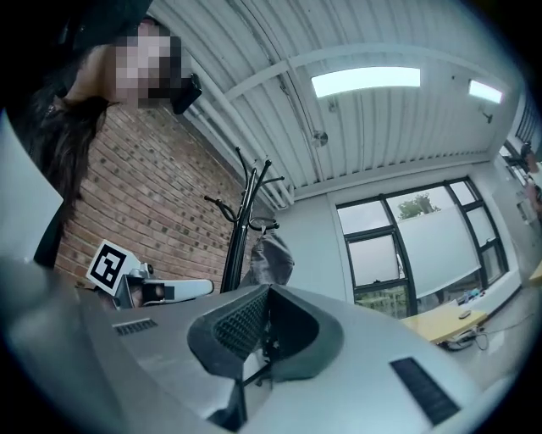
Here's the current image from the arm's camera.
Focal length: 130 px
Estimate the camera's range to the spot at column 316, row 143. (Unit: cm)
approximately 122.9 centimetres
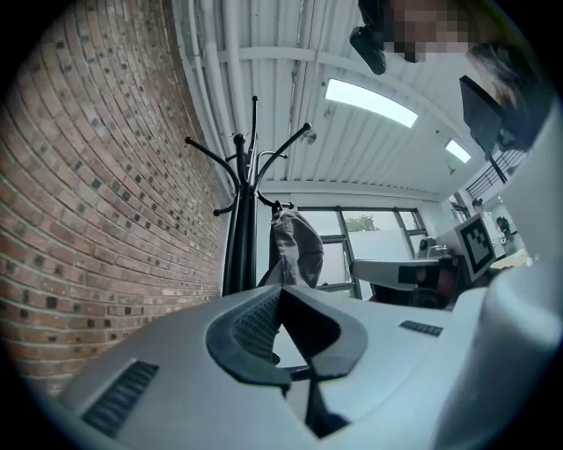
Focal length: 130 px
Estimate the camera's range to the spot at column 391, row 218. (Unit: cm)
approximately 241.5 centimetres
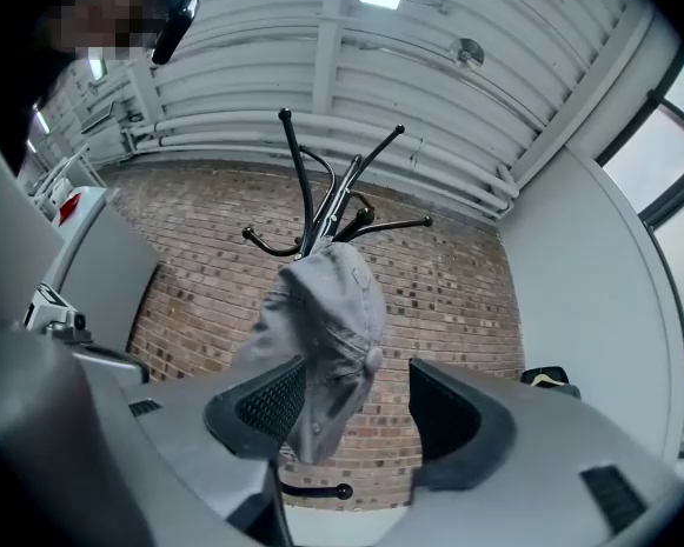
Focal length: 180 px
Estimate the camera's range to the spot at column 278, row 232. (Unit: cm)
approximately 107.1 centimetres
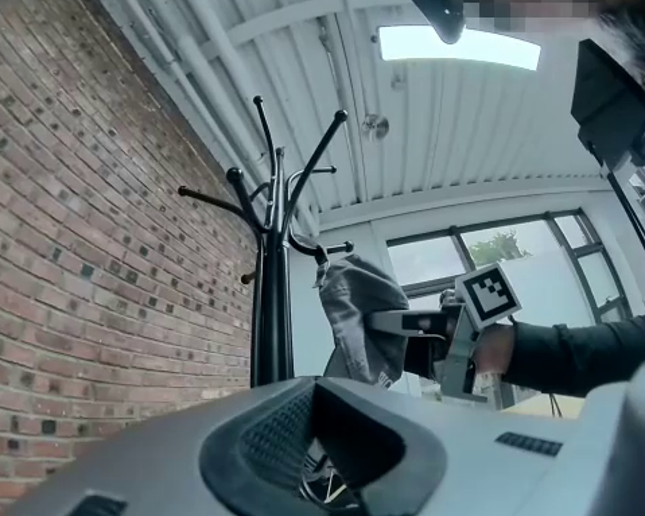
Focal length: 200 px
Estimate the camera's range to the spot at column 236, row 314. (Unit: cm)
approximately 117.2 centimetres
